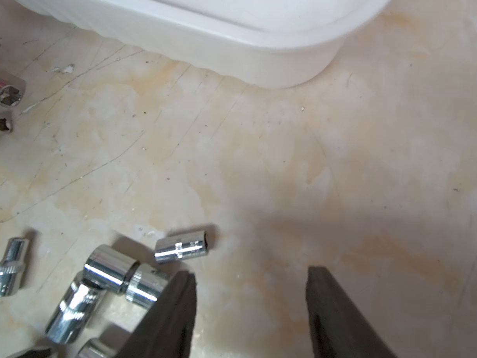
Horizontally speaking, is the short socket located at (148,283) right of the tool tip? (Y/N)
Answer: N.
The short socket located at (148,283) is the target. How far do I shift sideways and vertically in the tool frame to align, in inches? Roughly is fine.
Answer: You'd move 2 in to the left and 1 in down.
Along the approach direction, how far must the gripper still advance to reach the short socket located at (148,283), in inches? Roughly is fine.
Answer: About 1 in, forward only.
